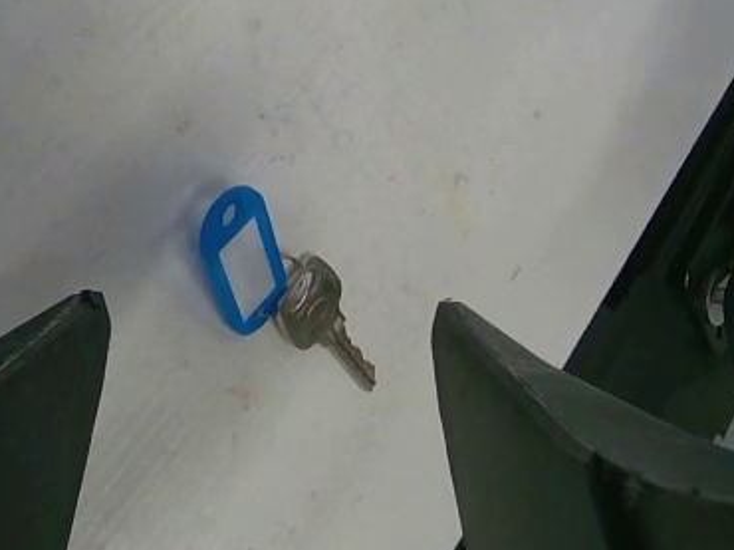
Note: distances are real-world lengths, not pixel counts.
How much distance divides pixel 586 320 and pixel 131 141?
0.714 feet

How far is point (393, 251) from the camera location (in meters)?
0.25

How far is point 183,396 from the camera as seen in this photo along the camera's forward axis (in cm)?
20.6

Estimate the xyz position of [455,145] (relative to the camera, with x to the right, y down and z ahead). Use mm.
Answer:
(29, -43, 259)

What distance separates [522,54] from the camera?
0.27 meters

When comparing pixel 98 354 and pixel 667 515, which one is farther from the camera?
pixel 98 354

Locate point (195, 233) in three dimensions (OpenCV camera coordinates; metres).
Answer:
(-0.044, -0.011, 0.198)

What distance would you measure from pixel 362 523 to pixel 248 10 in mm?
167

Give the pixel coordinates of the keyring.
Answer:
(243,263)

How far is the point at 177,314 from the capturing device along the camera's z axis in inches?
7.84

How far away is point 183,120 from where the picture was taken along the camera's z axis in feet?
0.62

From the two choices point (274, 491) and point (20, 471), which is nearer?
point (20, 471)

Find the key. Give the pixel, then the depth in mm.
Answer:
(318, 310), 228 mm

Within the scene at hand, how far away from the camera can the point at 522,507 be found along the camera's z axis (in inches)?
3.68

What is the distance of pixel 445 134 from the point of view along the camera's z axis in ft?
0.84

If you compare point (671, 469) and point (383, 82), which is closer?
point (671, 469)

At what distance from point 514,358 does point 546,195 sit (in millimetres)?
196

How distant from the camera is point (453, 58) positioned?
0.25m

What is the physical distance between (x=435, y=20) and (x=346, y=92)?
43mm
